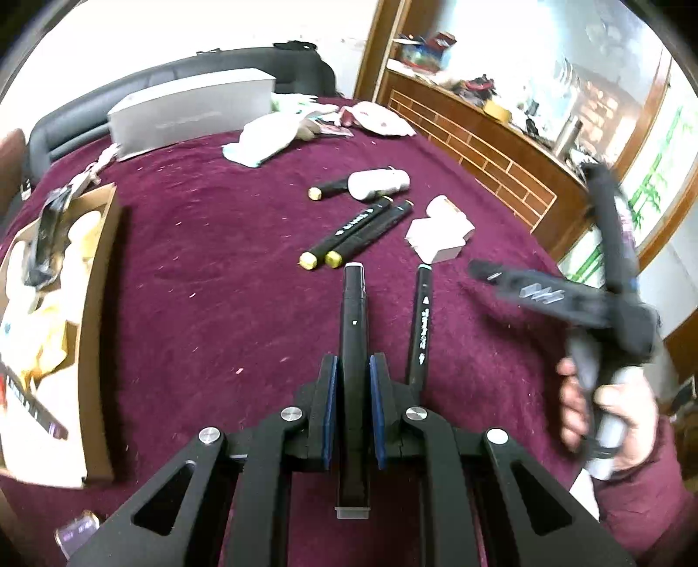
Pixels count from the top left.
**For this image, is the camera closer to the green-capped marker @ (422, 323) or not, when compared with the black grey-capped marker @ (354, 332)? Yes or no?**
no

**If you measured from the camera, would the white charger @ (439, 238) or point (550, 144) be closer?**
the white charger @ (439, 238)

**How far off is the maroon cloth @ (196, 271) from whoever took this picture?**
20.4 centimetres

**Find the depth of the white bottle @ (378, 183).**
29.5 centimetres

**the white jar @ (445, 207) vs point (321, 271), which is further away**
the white jar @ (445, 207)

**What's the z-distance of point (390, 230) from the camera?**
28.4 centimetres

